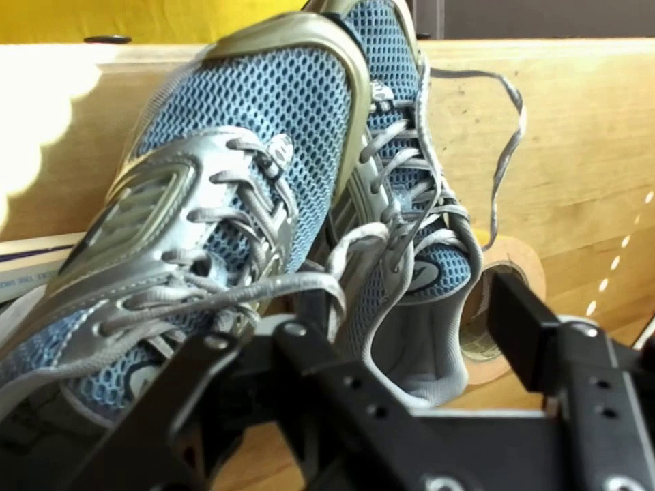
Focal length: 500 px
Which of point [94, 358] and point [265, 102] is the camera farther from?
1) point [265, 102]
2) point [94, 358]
1

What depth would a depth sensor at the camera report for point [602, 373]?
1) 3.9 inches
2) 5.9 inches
1

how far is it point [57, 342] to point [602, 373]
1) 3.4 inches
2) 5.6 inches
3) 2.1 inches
2

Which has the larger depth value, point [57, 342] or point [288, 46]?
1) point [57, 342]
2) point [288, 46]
2

